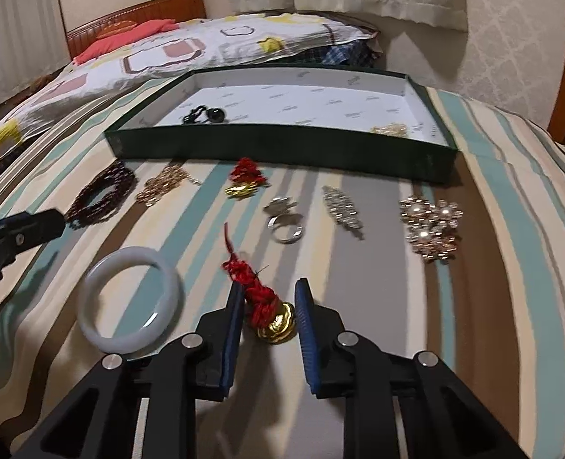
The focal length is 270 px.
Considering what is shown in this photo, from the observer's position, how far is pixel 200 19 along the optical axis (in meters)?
1.797

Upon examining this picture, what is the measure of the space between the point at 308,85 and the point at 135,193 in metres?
0.279

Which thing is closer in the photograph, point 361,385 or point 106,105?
point 361,385

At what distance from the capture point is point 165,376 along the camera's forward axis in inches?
2.34

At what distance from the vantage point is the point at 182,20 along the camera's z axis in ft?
6.152

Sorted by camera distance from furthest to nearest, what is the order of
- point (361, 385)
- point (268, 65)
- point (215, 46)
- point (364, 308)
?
point (215, 46), point (268, 65), point (364, 308), point (361, 385)

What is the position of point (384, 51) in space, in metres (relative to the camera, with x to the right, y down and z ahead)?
(0.413, -0.697, 0.825)

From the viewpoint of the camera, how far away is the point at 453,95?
327 millimetres

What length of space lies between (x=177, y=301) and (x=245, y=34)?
89.9 centimetres

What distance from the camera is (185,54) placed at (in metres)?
0.629

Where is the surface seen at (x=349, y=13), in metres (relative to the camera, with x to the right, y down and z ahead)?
(0.298, -0.898, 0.821)

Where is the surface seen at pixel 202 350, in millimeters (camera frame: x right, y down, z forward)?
(-24, 37, 74)

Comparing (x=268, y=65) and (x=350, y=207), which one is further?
(x=268, y=65)

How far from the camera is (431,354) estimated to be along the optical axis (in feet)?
0.224

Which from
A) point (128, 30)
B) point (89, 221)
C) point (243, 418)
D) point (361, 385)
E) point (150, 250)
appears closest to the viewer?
point (361, 385)

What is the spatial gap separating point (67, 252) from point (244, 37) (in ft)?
2.752

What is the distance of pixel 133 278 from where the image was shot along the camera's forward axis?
0.470ft

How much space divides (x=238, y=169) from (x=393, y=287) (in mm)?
132

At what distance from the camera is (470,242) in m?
0.148

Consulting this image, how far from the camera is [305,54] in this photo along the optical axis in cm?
74.9

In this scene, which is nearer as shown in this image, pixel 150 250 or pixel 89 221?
pixel 150 250

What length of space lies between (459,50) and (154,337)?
1003mm

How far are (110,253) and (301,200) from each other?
138 mm
